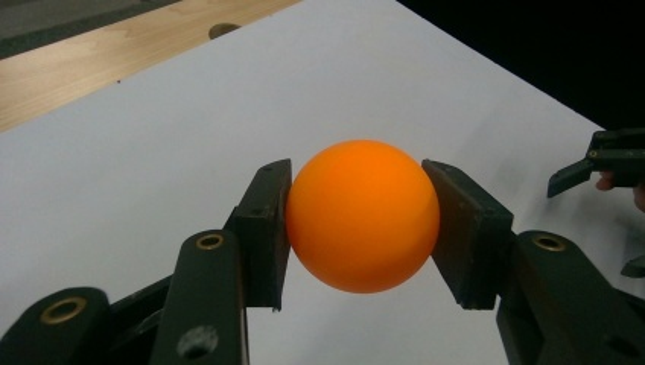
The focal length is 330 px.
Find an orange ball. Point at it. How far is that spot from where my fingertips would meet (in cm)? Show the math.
Where the fingertips would meet: pixel (352, 188), depth ≈ 11.2 cm
Orange ball: pixel (361, 213), depth ≈ 7.9 cm
Forward = object depth − fingertip depth = 7.9 − 11.2 = -3.3 cm
Right of the fingertips ≈ -0.1 cm
Down from the fingertips ≈ 0.5 cm
Straight-line distance = √(forward² + right² + down²) = √((-3.3)² + (-0.1)² + 0.5²) = 3.3 cm
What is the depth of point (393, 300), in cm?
24.7
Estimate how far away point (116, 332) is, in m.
0.06
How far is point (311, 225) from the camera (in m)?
0.08
